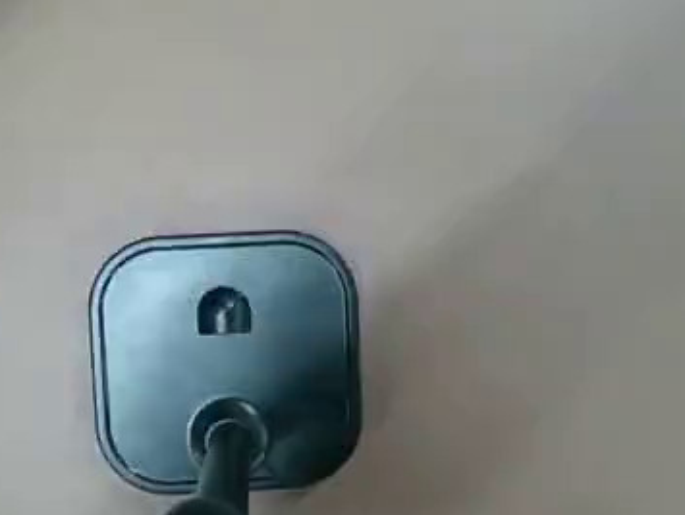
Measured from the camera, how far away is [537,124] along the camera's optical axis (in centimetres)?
38.7

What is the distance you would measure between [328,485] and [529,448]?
0.332 feet

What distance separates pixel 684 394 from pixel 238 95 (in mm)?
265

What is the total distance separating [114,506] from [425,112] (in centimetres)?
24.5

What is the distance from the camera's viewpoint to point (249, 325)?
342 mm

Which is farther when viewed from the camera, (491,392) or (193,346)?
(491,392)

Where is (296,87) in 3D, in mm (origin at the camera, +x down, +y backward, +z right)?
(-81, -372, -23)

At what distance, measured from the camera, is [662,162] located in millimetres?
394

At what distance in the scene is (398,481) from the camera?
14.35 inches

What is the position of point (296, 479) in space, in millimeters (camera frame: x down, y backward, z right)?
(104, -342, -22)

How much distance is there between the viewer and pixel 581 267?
38.4 cm

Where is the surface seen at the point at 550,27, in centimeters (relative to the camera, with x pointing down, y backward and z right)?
(-11.0, -39.1, 9.9)

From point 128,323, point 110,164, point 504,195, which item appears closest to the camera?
point 128,323

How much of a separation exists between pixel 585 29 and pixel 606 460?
0.212 metres

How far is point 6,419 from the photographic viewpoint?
34.2 centimetres

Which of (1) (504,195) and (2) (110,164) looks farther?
(1) (504,195)

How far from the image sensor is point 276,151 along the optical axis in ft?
1.210

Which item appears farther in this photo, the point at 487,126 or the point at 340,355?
the point at 487,126

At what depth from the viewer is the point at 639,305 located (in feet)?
1.269

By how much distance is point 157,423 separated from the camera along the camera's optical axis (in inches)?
13.21

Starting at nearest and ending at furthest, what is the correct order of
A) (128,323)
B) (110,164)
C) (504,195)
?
(128,323)
(110,164)
(504,195)

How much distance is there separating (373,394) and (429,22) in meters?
0.183

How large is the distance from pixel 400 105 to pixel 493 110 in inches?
1.79
